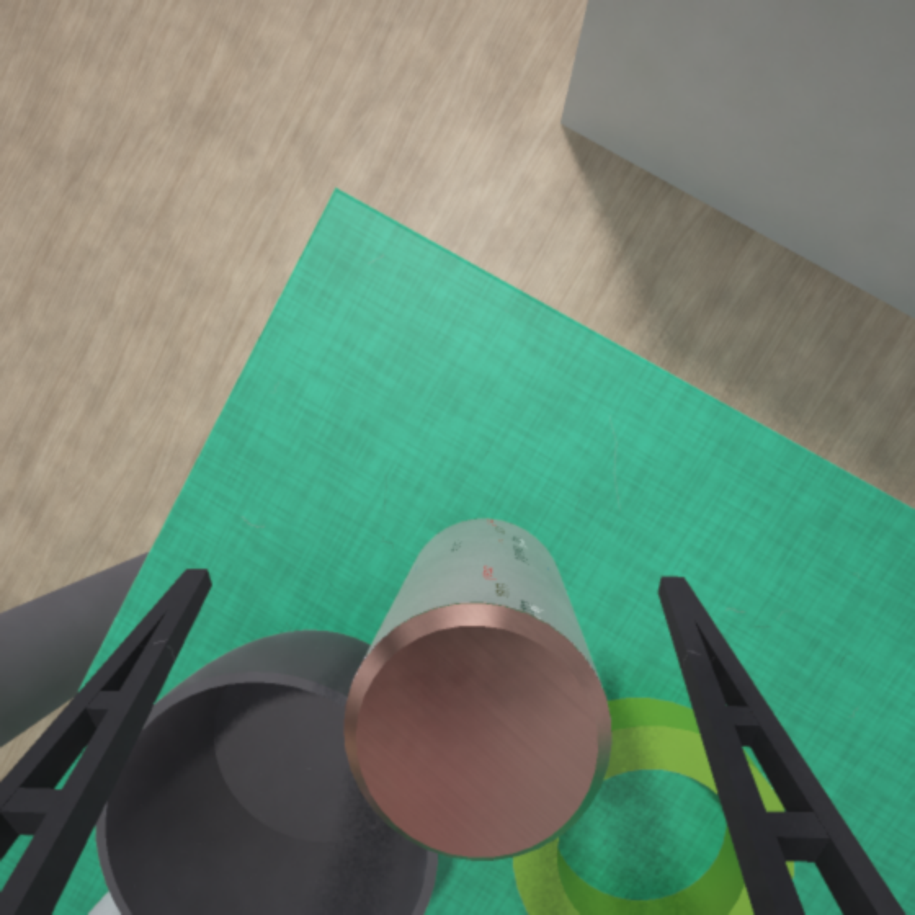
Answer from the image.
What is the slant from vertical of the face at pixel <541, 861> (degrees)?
90°
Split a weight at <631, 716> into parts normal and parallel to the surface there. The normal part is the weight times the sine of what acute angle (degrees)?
0°
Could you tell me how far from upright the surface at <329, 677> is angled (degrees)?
0°
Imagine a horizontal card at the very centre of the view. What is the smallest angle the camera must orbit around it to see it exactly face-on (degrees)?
6°
